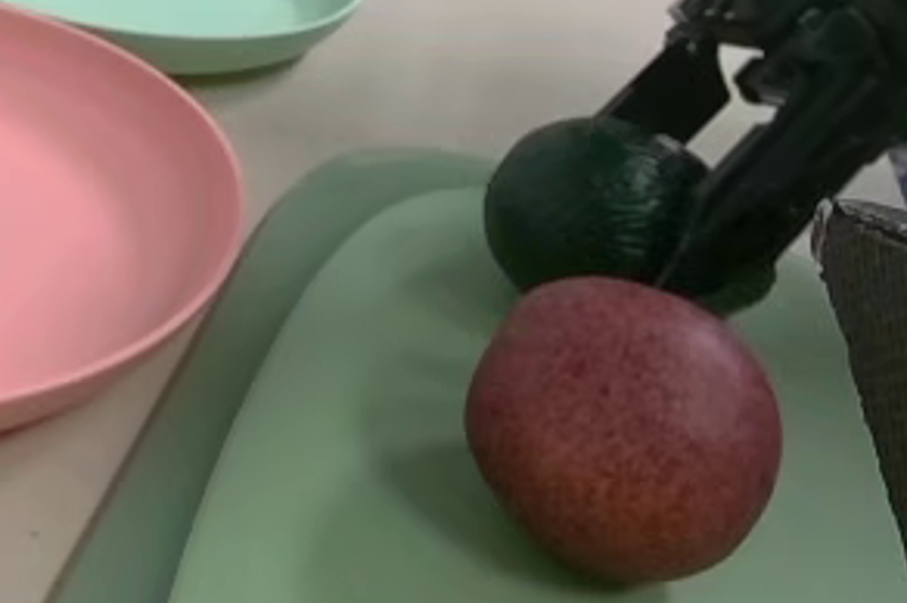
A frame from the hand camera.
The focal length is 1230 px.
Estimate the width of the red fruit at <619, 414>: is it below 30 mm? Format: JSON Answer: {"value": false}
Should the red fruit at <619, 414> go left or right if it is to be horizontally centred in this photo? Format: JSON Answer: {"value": "left"}
